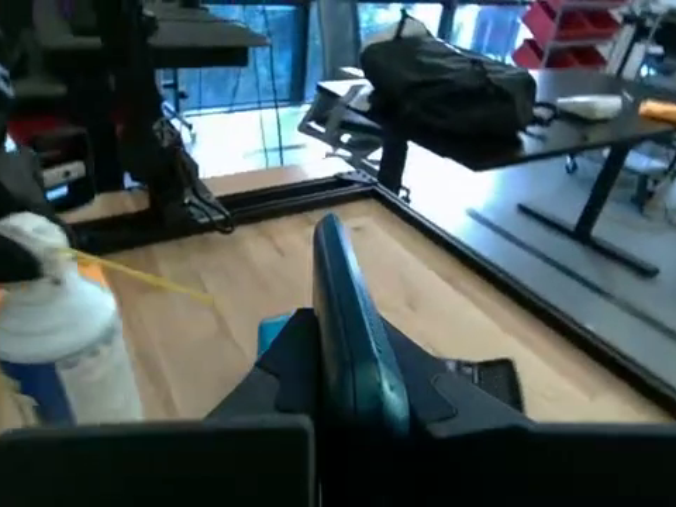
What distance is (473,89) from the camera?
3.984 ft

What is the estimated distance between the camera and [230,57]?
3.283 ft

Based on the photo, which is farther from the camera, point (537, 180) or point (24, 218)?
point (537, 180)

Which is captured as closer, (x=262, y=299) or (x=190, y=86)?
(x=262, y=299)

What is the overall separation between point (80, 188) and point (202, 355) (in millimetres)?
240

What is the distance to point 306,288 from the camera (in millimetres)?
617

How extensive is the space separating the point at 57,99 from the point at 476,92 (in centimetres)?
100.0

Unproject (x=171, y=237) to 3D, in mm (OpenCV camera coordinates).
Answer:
(-256, -25, 681)

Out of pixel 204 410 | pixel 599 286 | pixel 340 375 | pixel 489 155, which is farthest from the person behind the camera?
pixel 599 286

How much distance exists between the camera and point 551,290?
2102 millimetres

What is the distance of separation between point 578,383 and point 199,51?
0.916 m

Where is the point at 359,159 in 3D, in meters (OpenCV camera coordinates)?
(0.115, -0.515, 2.528)

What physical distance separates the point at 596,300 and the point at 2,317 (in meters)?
2.275

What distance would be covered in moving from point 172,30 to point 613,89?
1667 mm

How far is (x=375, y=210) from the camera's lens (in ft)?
2.706

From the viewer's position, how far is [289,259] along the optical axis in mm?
667

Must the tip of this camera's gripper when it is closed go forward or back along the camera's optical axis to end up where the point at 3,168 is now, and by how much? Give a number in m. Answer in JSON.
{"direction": "forward", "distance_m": 0.127}

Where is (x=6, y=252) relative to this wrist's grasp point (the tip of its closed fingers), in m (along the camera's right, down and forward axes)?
(-0.159, -0.019, 0.094)

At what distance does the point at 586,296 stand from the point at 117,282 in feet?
6.773

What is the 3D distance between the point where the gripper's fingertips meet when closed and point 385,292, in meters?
0.521

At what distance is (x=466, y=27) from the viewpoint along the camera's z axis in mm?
4157

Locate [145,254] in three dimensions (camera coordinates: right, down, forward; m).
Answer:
(-0.280, 0.001, 0.643)

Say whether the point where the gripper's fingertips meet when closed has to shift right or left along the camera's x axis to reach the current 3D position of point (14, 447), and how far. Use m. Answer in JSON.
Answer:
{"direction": "left", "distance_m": 0.027}

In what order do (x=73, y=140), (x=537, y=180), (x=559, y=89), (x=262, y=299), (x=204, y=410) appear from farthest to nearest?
(x=537, y=180)
(x=559, y=89)
(x=262, y=299)
(x=204, y=410)
(x=73, y=140)

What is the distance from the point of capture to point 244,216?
73.6cm

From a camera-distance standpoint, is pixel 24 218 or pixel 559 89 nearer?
pixel 24 218

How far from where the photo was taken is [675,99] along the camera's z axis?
69.03 inches
